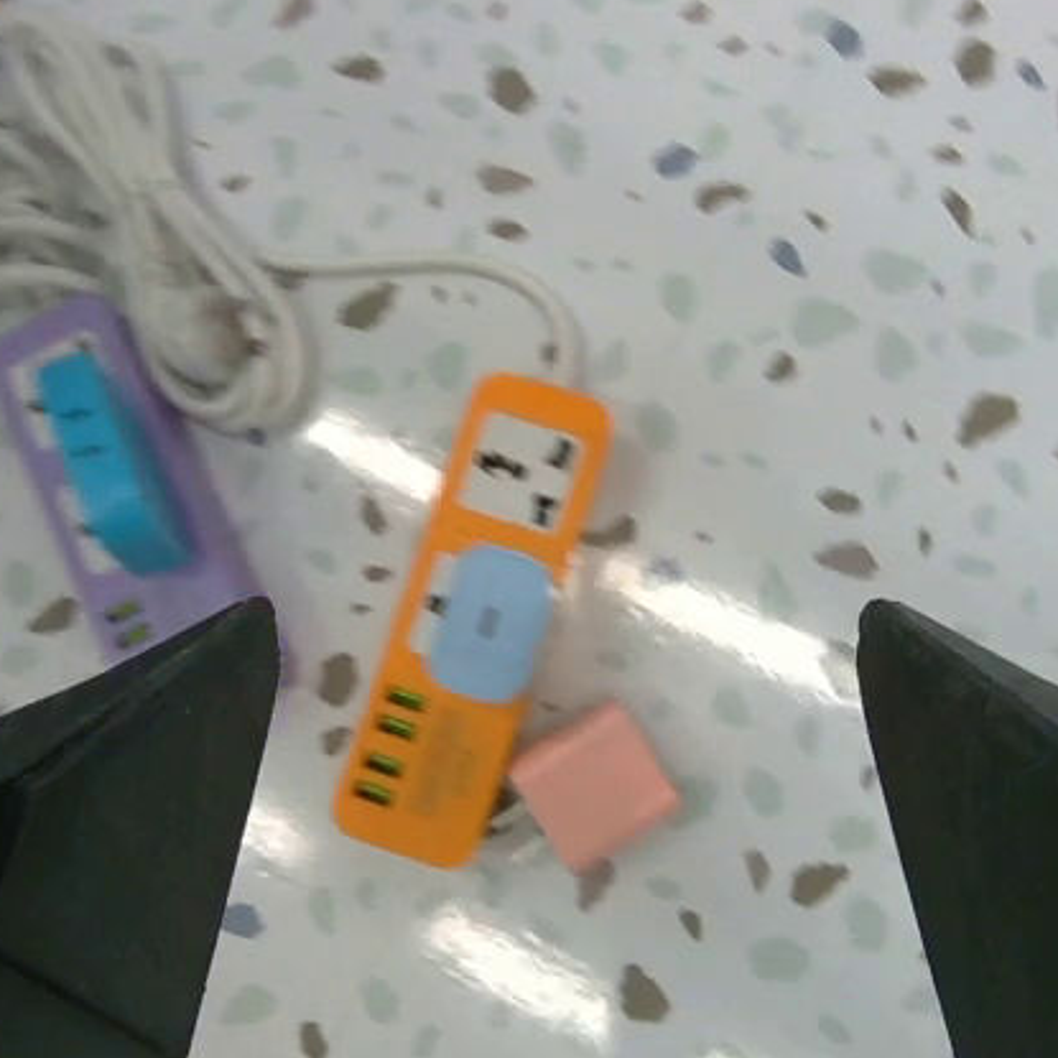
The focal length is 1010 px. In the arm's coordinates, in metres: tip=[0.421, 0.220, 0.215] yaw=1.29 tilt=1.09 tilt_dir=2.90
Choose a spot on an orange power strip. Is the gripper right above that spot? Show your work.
Orange power strip: at (419, 783)
Where the gripper would land: (617, 681)
Error right in the picture ≈ -0.062 m
Error up in the picture ≈ -0.034 m
Picture right, in the arm's axes = (cos(yaw), sin(yaw)) = (cos(1.29), sin(1.29)) = (0.277, 0.961)
Picture up, in the arm's axes = (-sin(yaw), cos(yaw)) = (-0.961, 0.277)
Move = error right × picture right + error up × picture up = -0.062 × (0.277, 0.961) + (-0.034) × (-0.961, 0.277) = (0.015, -0.069) m
Target = tip + move = (0.421, 0.220) + (0.015, -0.069) = (0.436, 0.151) m
Length of the move = √(0.015² + (-0.069)²) = 0.071 m
Lined up (within 0.02 m)? 0.071 ≥ 0.02, so no
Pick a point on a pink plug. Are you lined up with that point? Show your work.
Pink plug: at (590, 781)
Where the gripper would land: (617, 681)
Error right in the picture ≈ -0.008 m
Error up in the picture ≈ -0.033 m
Picture right, in the arm's axes = (cos(yaw), sin(yaw)) = (cos(1.29), sin(1.29)) = (0.277, 0.961)
Picture up, in the arm's axes = (-sin(yaw), cos(yaw)) = (-0.961, 0.277)
Move = error right × picture right + error up × picture up = -0.008 × (0.277, 0.961) + (-0.033) × (-0.961, 0.277) = (0.029, -0.017) m
Target = tip + move = (0.421, 0.220) + (0.029, -0.017) = (0.450, 0.203) m
Length of the move = √(0.029² + (-0.017)²) = 0.034 m
Lined up (within 0.02 m)? 0.034 ≥ 0.02, so no
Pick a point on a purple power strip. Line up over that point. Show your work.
Purple power strip: at (136, 610)
Where the gripper would land: (617, 681)
Error right in the picture ≈ -0.160 m
Error up in the picture ≈ 0.022 m
Picture right, in the arm's axes = (cos(yaw), sin(yaw)) = (cos(1.29), sin(1.29)) = (0.277, 0.961)
Picture up, in the arm's axes = (-sin(yaw), cos(yaw)) = (-0.961, 0.277)
Move = error right × picture right + error up × picture up = -0.160 × (0.277, 0.961) + 0.022 × (-0.961, 0.277) = (-0.065, -0.148) m
Target = tip + move = (0.421, 0.220) + (-0.065, -0.148) = (0.356, 0.072) m
Length of the move = √((-0.065)² + (-0.148)²) = 0.162 m
Lined up before moving (within 0.02 m)? 0.162 ≥ 0.02, so no
